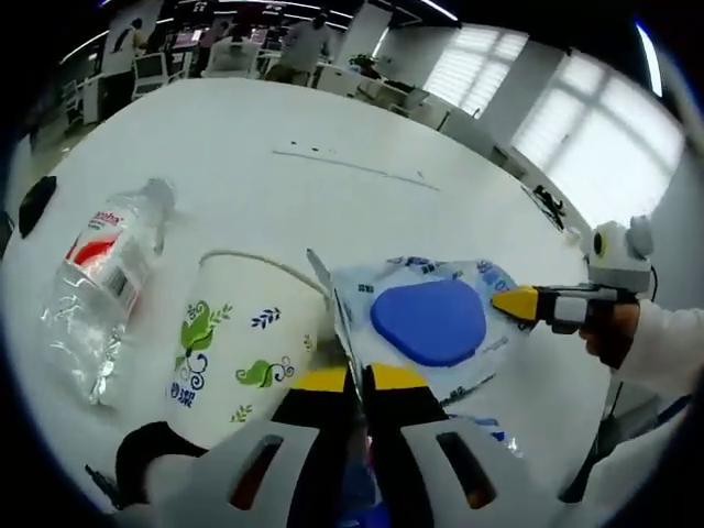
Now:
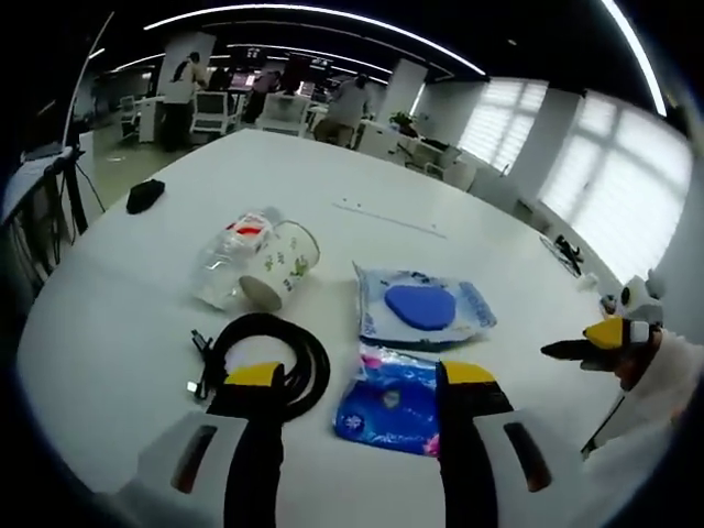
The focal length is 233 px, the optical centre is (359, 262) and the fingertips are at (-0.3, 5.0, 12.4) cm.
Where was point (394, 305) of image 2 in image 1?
[389, 332]
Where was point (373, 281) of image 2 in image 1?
[349, 290]
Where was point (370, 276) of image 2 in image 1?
[338, 284]
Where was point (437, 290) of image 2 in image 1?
[450, 286]
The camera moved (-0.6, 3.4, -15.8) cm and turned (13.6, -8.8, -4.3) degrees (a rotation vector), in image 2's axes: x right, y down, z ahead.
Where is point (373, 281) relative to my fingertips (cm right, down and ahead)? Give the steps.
In image 1: (349, 290)
Lens distortion: small
Without the rotation = (349, 290) rotated by (-13.6, 8.8, 4.3) degrees = (381, 350)
Shift in y = 350 - 281 = 69 px
Pixels from centre = 350 - 262 = 88 px
Depth = (focal length · move down - pixels from centre · move ahead) / shift = (233 · 3.4 - 88 · (-15.8)) / 69 = (792.2 - (-1390.4)) / 69 = 2182.6 / 69 = 31.6 cm
Right of the camera = (x - centre x) · depth / focal length = (373 - 359) · 31.6 / 233 = 1.9 cm
Down from the camera = (y - centre y) · depth / focal length = (281 - 262) · 31.6 / 233 = 2.6 cm
Offset = (right, down, depth) - fingertips = (1.9, 2.6, 31.6) - (-0.3, 5.0, 12.4) = (2.2, -2.4, 19.2) cm
Would closing now pinch that exact spot? no
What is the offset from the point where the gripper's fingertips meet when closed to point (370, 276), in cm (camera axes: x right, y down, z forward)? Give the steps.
In image 1: (338, 284)
Lens distortion: small
Without the rotation = (338, 284) rotated by (-13.6, 8.8, 4.3) degrees = (370, 342)
Shift in y = 342 - 276 = 66 px
Pixels from centre = 342 - 262 = 80 px
Depth = (focal length · move down - pixels from centre · move ahead) / shift = (233 · 3.4 - 80 · (-15.8)) / 66 = (792.2 - (-1264)) / 66 = 2056.2 / 66 = 31.2 cm
Right of the camera = (x - centre x) · depth / focal length = (370 - 359) · 31.2 / 233 = 1.5 cm
Down from the camera = (y - centre y) · depth / focal length = (276 - 262) · 31.2 / 233 = 1.9 cm
Offset = (right, down, depth) - fingertips = (1.5, 1.9, 31.2) - (-0.3, 5.0, 12.4) = (1.8, -3.1, 18.8) cm
Would closing now pinch that exact spot? no
